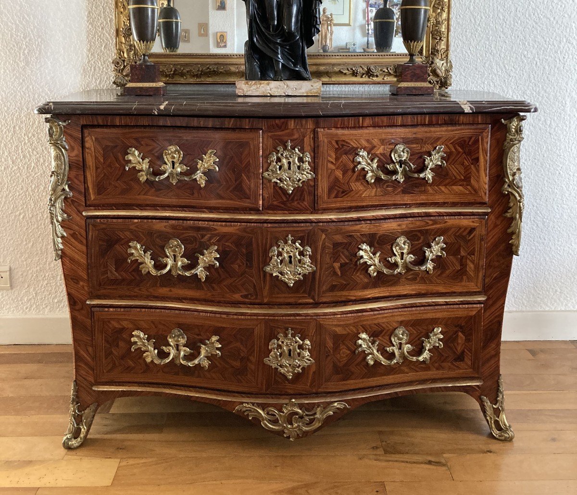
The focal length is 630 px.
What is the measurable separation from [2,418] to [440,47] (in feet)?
6.66

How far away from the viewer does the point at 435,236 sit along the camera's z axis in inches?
70.7

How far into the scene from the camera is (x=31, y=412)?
2.14 meters

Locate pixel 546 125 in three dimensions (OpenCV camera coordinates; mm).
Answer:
(1037, -489, 2525)

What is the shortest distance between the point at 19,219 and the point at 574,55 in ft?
7.57

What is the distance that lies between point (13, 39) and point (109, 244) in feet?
3.70

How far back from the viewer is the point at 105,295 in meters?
1.82

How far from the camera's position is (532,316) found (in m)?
2.71

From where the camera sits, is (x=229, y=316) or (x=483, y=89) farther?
(x=483, y=89)

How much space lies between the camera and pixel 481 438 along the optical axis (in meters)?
2.01

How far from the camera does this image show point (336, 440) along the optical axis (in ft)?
6.55

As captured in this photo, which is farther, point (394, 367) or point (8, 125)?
point (8, 125)

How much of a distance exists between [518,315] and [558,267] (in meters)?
0.26

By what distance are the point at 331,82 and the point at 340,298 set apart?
944 millimetres

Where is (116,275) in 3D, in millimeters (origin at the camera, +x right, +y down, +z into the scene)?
(-491, 80, 1799)

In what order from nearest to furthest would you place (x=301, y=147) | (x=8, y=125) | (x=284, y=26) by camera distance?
(x=301, y=147), (x=284, y=26), (x=8, y=125)

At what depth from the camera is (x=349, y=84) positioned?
236cm

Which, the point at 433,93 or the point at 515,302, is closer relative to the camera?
the point at 433,93

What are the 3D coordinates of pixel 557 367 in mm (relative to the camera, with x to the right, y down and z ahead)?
(1054, 471, 2471)

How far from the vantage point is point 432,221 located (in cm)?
178

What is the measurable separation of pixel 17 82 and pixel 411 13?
1.50 metres

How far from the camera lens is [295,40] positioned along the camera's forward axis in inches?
80.8

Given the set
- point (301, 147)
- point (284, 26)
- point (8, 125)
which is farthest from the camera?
point (8, 125)
